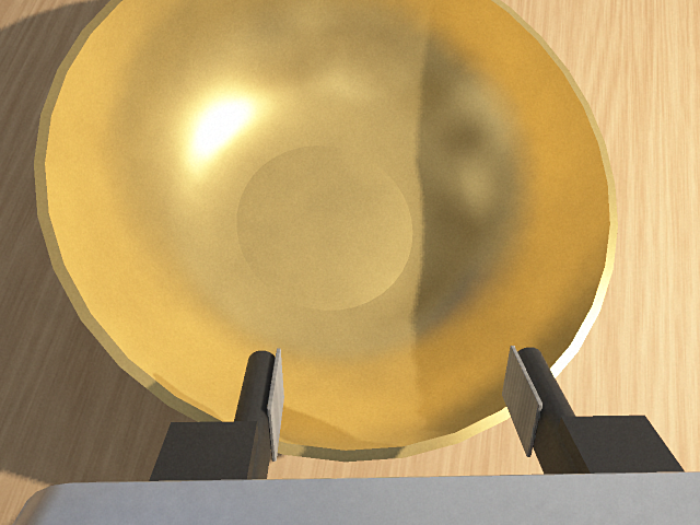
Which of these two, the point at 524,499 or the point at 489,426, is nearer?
the point at 524,499

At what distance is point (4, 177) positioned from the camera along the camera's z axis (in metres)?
0.219

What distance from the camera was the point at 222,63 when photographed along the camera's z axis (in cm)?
22.5

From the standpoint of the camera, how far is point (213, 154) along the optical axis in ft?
0.753

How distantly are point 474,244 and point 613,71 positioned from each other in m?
0.153

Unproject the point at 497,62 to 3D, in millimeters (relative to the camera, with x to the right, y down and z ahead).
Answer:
(62, -84, 225)

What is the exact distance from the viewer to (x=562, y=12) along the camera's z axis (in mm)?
309

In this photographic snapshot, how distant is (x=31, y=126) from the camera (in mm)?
228

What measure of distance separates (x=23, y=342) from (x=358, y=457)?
13.8cm

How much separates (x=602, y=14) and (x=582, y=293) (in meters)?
0.215

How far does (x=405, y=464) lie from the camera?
21.2 cm

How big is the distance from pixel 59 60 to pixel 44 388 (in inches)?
5.72

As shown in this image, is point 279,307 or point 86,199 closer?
point 86,199

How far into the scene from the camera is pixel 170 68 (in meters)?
0.210

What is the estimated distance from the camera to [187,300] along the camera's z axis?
20.0 cm

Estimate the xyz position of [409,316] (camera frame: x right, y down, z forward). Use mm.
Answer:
(25, 23, 224)

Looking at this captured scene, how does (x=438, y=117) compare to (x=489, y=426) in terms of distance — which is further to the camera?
(x=438, y=117)

